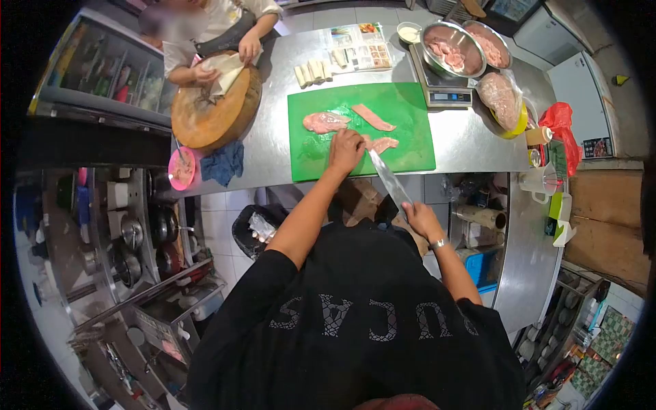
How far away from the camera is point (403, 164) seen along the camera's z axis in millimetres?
583

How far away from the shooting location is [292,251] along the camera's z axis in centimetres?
40.5

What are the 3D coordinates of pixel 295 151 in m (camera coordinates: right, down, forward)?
(-0.120, -0.166, 0.616)

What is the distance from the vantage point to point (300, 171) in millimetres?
618

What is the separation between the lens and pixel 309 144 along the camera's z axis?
1.998 ft

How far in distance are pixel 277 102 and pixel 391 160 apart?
416mm

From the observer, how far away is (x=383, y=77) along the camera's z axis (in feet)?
1.903

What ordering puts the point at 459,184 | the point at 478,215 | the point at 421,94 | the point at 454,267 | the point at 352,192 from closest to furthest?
the point at 454,267
the point at 421,94
the point at 478,215
the point at 459,184
the point at 352,192

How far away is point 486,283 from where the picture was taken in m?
1.015

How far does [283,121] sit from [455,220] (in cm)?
121.1

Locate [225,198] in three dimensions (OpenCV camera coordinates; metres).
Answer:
(-0.874, -0.059, 1.521)

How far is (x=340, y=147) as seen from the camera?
529mm

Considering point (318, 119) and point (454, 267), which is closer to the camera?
point (454, 267)

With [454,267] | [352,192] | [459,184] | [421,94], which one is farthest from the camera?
[352,192]

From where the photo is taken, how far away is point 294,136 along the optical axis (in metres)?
0.613

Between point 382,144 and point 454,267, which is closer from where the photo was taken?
point 454,267

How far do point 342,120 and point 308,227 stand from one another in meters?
0.347

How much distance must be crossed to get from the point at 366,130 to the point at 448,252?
1.340ft

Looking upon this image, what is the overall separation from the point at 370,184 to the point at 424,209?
2.991ft

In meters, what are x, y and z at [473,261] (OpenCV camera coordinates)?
(0.834, 0.335, 1.044)

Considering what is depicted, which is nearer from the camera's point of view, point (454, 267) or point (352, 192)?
point (454, 267)

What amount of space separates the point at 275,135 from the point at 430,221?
0.526 metres

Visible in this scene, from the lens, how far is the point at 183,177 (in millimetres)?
650
